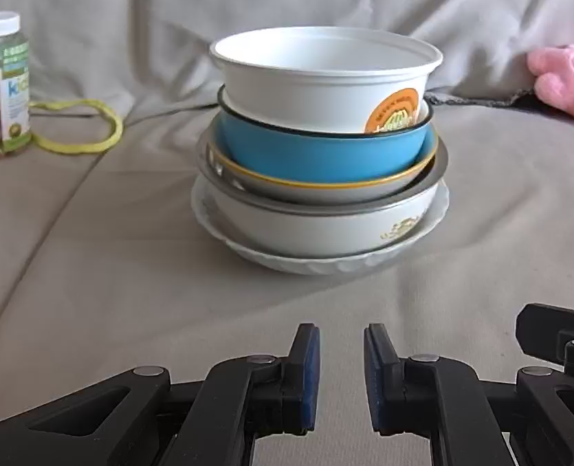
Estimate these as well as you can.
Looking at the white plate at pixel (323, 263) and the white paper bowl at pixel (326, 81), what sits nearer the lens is the white paper bowl.
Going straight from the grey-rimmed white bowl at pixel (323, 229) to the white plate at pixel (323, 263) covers 0.025 metres.
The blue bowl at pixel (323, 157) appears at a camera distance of 0.287 metres.
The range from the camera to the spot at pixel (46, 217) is 0.446 metres.
